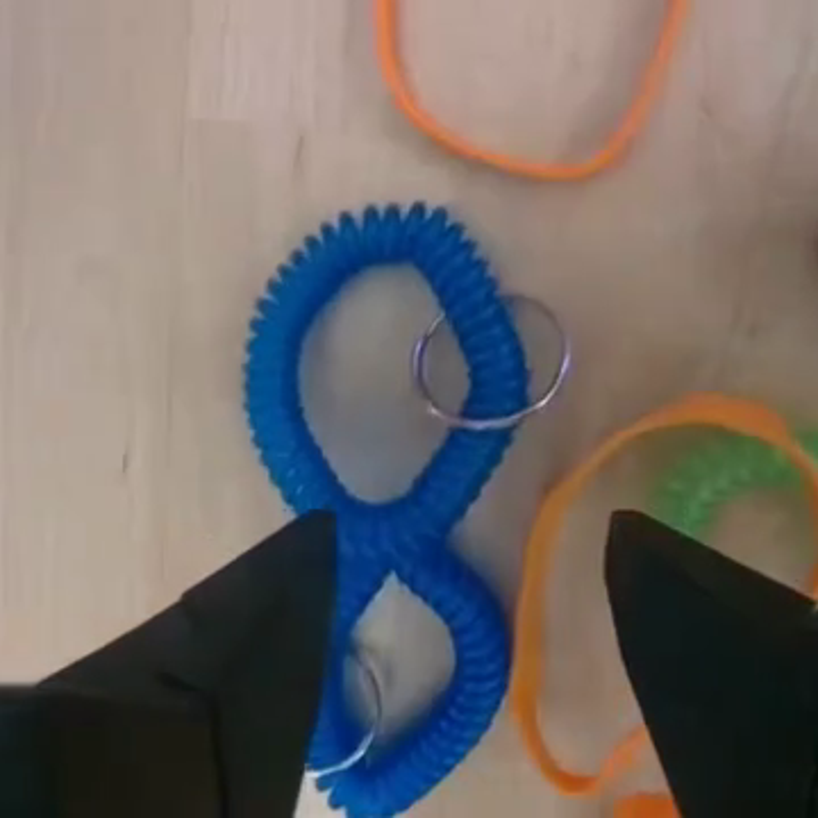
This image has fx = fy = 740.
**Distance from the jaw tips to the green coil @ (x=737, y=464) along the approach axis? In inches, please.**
0.4 in

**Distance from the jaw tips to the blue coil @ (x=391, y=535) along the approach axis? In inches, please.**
0.6 in

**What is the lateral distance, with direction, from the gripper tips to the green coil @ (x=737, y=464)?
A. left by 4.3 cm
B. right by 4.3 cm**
B. right by 4.3 cm

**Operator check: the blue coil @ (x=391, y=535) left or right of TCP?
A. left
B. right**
A. left

